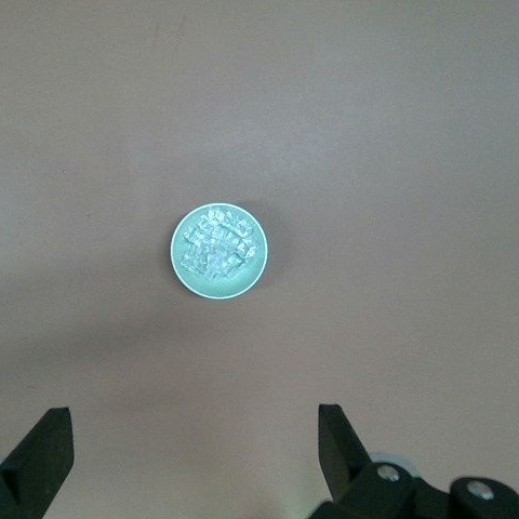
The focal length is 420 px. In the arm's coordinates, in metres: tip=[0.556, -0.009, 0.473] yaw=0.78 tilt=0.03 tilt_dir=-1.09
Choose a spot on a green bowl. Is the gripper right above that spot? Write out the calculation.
Green bowl: pixel (222, 287)
Going straight down, the gripper lands at: (215, 258)
Offset right in the picture ≈ 0.010 m
Offset up in the picture ≈ -0.041 m
Picture right, in the arm's axes = (cos(yaw), sin(yaw)) = (cos(0.78), sin(0.78)) = (0.711, 0.703)
Picture up, in the arm's axes = (-sin(yaw), cos(yaw)) = (-0.703, 0.711)
Move = offset right × picture right + offset up × picture up = 0.010 × (0.711, 0.703) + (-0.041) × (-0.703, 0.711) = (0.036, -0.022) m
New position = tip + move = (0.556, -0.009) + (0.036, -0.022) = (0.592, -0.031) m
Distance to move = √(0.036² + (-0.022)²) = 0.042 m
Lined up (within 0.02 m)? 0.042 ≥ 0.02, so no
